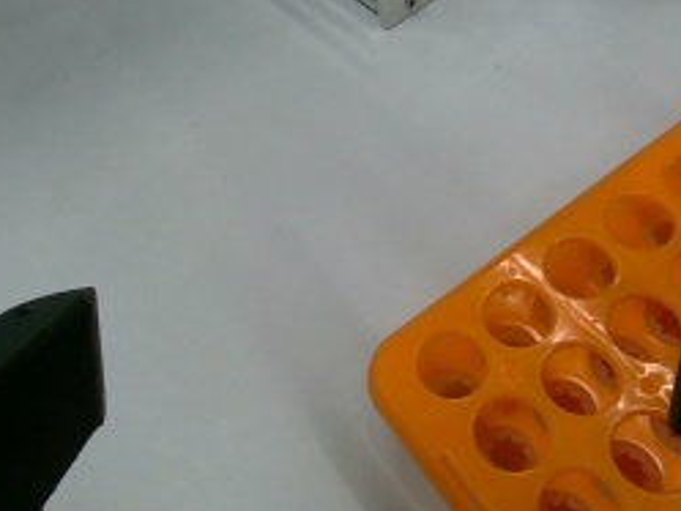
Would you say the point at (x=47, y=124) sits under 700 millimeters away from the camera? yes
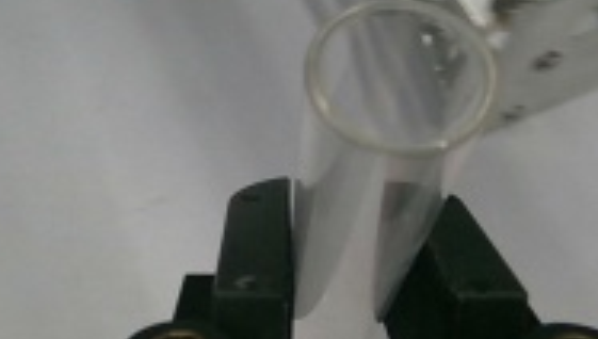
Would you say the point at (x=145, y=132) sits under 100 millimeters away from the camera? no
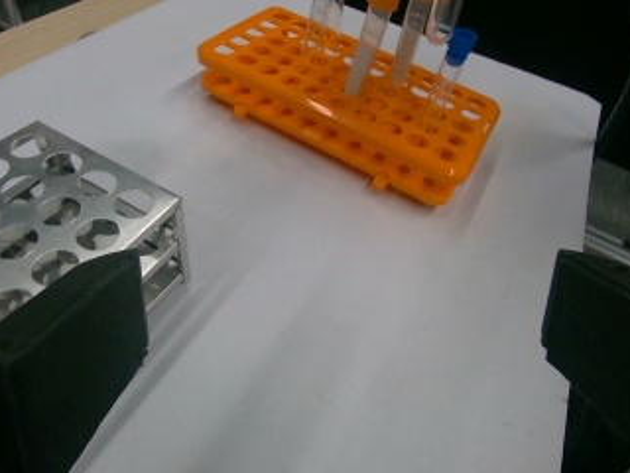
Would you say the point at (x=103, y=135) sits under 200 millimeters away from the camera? no
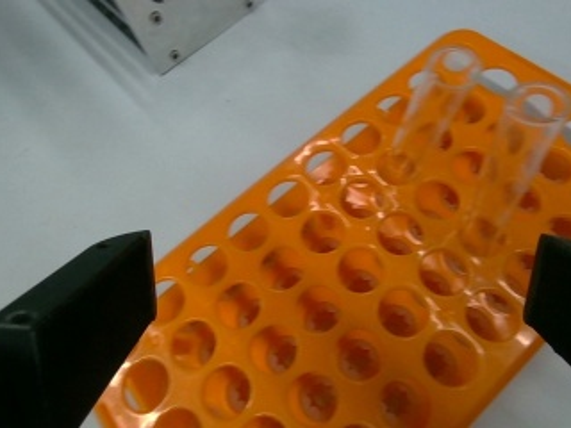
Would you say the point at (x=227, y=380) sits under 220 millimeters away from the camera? yes
